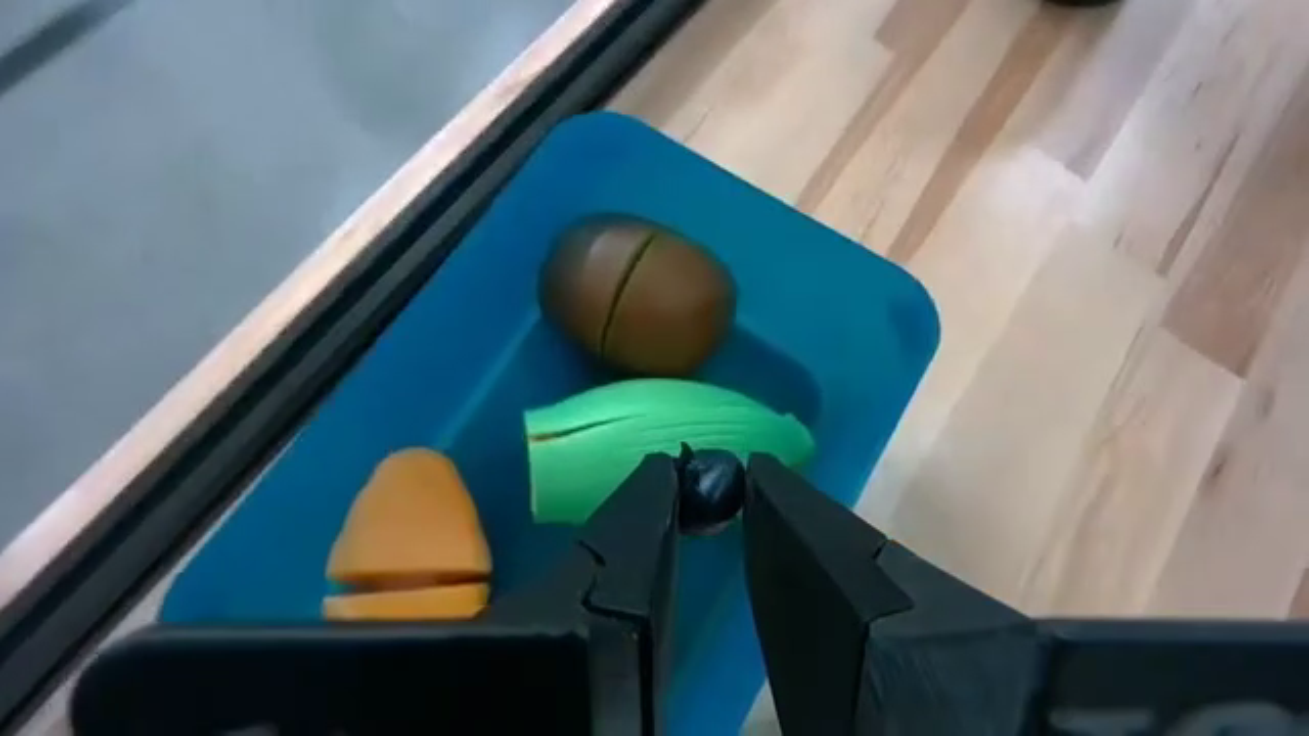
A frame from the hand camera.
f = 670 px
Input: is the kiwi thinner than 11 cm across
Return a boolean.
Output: true
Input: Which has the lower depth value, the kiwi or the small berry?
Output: small berry
